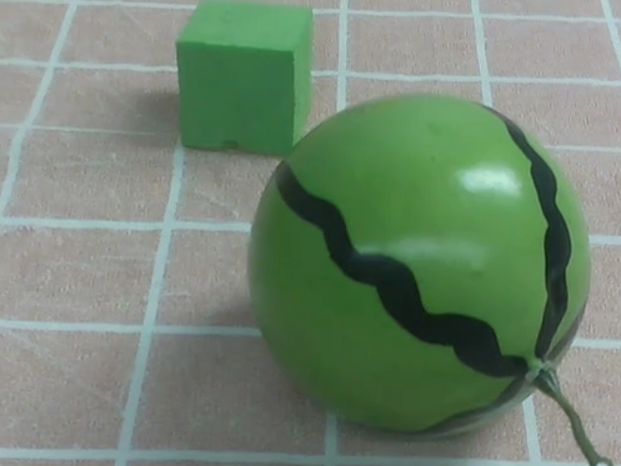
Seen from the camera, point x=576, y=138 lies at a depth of 36.3 cm.
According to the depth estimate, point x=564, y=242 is 23.9 cm from the camera.
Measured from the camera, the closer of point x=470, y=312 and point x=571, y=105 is point x=470, y=312.
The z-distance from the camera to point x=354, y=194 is 23.4 cm.
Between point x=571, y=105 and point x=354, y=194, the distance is 16.5 cm.
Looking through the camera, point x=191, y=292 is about 30.9 cm away.
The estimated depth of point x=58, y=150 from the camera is 35.4 cm.
